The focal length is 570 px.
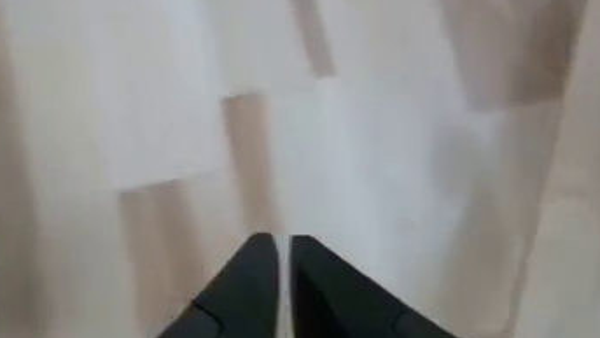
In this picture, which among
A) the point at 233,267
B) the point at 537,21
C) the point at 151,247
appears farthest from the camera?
the point at 537,21

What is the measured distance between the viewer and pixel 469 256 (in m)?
0.205

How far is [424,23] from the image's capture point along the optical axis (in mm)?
216

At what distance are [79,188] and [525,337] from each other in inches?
6.39

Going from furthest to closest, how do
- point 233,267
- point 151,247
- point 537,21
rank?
point 537,21, point 151,247, point 233,267

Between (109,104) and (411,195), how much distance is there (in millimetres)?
114

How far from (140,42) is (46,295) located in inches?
3.82

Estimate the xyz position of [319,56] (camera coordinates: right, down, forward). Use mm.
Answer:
(6, -41, 211)

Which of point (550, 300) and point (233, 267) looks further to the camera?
point (550, 300)

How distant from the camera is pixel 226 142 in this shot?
0.204m

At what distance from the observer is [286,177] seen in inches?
8.02

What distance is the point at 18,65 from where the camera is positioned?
201 mm

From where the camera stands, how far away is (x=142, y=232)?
0.196 meters

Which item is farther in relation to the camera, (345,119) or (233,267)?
(345,119)

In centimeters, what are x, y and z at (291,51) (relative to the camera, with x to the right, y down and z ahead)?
(-0.4, -4.3, 21.0)

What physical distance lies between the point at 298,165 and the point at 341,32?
5.2cm

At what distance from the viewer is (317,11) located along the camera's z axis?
0.214 meters

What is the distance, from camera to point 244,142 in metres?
0.204

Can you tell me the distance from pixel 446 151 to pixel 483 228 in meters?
0.029

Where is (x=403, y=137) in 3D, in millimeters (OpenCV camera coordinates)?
(36, -11, 209)

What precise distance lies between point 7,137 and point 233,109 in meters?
0.084

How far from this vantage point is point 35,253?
0.192 metres

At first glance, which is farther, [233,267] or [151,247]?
[151,247]
